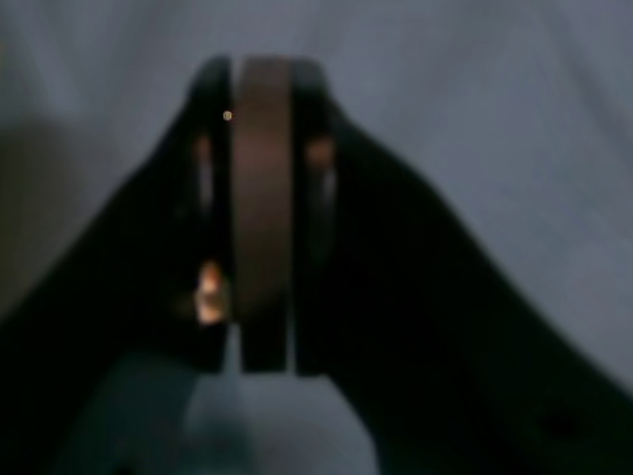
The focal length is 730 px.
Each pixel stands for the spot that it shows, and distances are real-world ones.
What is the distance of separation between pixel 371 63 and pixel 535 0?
0.141ft

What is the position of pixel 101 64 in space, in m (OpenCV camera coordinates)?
(-0.059, -0.047, 0.192)

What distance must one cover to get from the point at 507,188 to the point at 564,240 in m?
0.02

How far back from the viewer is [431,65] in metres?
0.18

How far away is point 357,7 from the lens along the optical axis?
0.18 m

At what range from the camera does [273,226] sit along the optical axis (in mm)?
92

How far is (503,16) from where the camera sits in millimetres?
179

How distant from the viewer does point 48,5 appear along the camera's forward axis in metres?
0.19

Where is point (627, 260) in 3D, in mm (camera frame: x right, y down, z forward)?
(72, 5, 175)

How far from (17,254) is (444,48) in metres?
0.12

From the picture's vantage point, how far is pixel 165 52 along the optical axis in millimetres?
190

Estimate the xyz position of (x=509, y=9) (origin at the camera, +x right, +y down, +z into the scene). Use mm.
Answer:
(48, -57, 179)

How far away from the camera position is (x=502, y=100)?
17.9 centimetres

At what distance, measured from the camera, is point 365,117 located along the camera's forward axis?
18.3 centimetres

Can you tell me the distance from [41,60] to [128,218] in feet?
0.44

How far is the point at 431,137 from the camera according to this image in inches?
7.13

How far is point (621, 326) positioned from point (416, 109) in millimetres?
69
